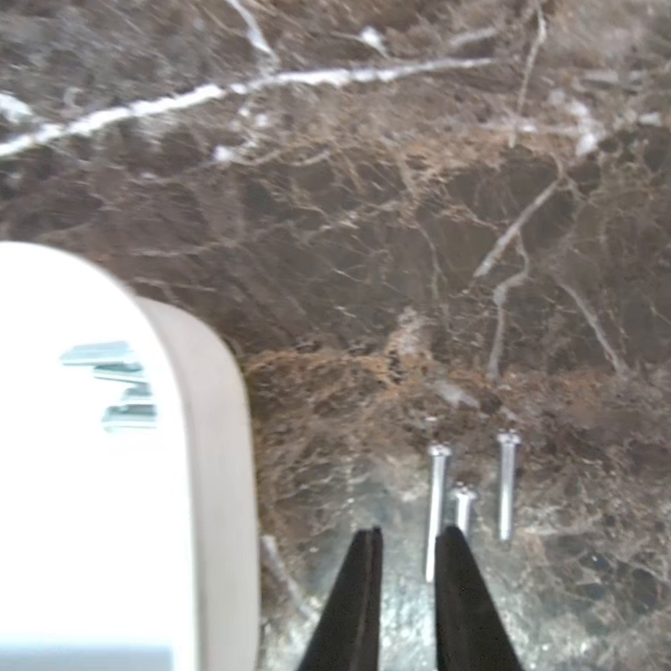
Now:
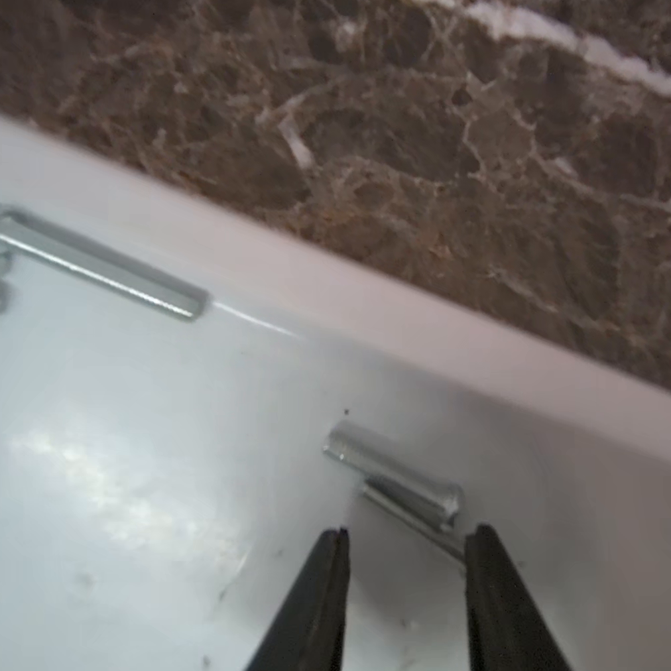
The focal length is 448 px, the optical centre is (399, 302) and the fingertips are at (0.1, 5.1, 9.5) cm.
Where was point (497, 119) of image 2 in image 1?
[103, 173]
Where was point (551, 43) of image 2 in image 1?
[116, 120]
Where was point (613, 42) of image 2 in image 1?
[147, 99]
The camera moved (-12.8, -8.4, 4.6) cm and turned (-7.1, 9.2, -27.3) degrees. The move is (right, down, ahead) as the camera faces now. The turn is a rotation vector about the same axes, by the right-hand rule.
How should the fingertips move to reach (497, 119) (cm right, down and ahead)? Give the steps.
Match in image 1: (103, 173)
Lens distortion: small
Corrected for the turn = (103, 173) rotated by (7.1, -9.2, 27.3) degrees = (94, -75)
Disparity in x = 94 - 497 = -403 px
Pixels from centre = 94 - 399 = -305 px
Depth = (focal length * move right - pixels from centre * move ahead) / disparity = (448 * (-12.8) - (-305) * 4.6) / (-403) = (-5734.4 - (-1403)) / (-403) = -4331.4 / (-403) = 10.7 cm
Right of the camera: about 2.3 cm
Down from the camera: about -4.1 cm
From the fingertips = (right, down, depth) - fingertips = (2.3, -4.1, 10.7) - (0.1, 5.1, 9.5) = (2.2, -9.2, 1.2) cm
Between the fingers? no
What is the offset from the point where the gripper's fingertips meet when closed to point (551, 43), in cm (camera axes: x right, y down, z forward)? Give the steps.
Match in image 1: (116, 120)
Lens distortion: small
Corrected for the turn = (116, 120) rotated by (7.1, -9.2, 27.3) degrees = (135, -126)
Disparity in x = 135 - 551 = -416 px
Pixels from centre = 135 - 399 = -264 px
Depth = (focal length * move right - pixels from centre * move ahead) / disparity = (448 * (-12.8) - (-264) * 4.6) / (-416) = (-5734.4 - (-1214.4)) / (-416) = -4520 / (-416) = 10.9 cm
Right of the camera: about 3.7 cm
Down from the camera: about -5.9 cm
From the fingertips = (right, down, depth) - fingertips = (3.7, -5.9, 10.9) - (0.1, 5.1, 9.5) = (3.6, -11.0, 1.4) cm
Between the fingers? no
